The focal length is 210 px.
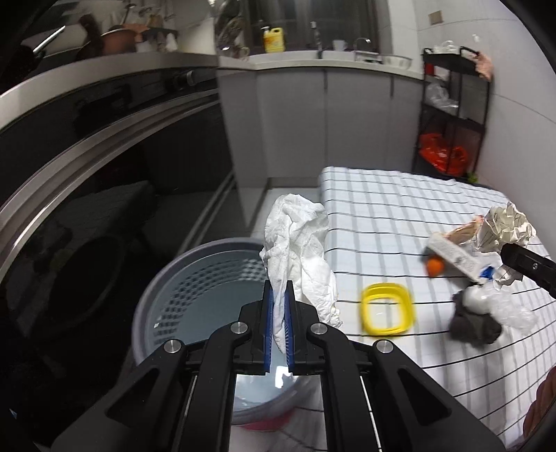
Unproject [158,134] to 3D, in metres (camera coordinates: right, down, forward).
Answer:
(-0.230, -0.188, 0.331)

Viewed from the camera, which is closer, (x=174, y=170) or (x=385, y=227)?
(x=385, y=227)

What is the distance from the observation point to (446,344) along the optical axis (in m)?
0.18

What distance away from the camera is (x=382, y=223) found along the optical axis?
369mm

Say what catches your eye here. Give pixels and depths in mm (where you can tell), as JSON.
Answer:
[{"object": "yellow ring", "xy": [387, 309]}, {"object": "paper ball", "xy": [507, 226]}, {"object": "carton", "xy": [455, 254], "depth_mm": 234}, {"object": "grey perforated bin", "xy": [194, 299], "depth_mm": 348}, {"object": "crumpled white tissue", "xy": [295, 243], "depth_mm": 132}, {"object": "black shelf", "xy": [451, 115]}]

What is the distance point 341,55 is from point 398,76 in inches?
24.02

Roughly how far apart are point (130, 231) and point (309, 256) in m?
0.31

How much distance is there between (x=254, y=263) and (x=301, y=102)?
3.173 feet

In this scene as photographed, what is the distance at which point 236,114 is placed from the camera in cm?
70.3

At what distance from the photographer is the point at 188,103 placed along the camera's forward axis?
0.41 m

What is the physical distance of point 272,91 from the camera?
3.086 ft

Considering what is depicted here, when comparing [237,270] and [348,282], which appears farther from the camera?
[237,270]

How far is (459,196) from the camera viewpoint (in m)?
0.42

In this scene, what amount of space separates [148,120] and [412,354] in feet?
1.77

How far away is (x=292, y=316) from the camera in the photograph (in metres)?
0.09

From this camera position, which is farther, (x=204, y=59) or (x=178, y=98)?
(x=204, y=59)

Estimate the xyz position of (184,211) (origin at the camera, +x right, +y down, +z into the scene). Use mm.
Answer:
(-216, -48, 453)

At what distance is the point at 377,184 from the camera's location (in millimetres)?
474
